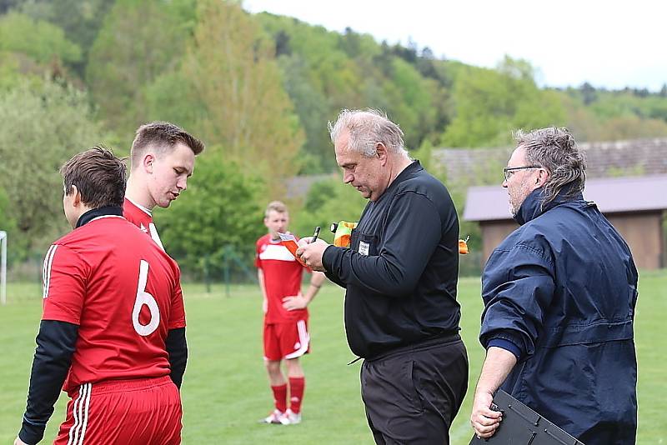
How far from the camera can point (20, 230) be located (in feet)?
131

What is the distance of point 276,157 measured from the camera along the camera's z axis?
61906 millimetres

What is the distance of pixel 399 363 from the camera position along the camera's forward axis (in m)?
4.91

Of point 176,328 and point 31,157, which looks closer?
point 176,328

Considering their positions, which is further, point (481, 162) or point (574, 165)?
point (481, 162)

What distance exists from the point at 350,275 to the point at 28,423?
65.6 inches

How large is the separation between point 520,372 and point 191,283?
3967 cm

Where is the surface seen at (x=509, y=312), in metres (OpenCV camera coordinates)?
(0.73, 0.37, 4.03)

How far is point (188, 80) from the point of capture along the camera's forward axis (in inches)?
2537

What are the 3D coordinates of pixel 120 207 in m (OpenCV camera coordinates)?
(-0.96, -0.07, 4.39)

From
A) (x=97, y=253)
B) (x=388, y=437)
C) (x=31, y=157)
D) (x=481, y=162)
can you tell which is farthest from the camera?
(x=481, y=162)

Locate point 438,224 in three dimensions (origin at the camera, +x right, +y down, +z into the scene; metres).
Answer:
(0.52, 0.01, 4.84)

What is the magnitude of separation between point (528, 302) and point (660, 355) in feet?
39.4

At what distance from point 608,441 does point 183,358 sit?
2024mm

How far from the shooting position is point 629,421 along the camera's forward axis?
4.23m

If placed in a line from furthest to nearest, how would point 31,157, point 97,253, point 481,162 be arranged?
point 481,162 > point 31,157 > point 97,253

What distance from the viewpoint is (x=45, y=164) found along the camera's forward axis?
3988 centimetres

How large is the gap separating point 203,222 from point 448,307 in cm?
4178

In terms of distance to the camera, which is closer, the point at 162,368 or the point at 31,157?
the point at 162,368

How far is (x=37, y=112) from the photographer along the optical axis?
136ft

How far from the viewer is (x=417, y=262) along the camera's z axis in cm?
473

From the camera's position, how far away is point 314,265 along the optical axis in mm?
5012

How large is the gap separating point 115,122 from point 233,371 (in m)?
66.0
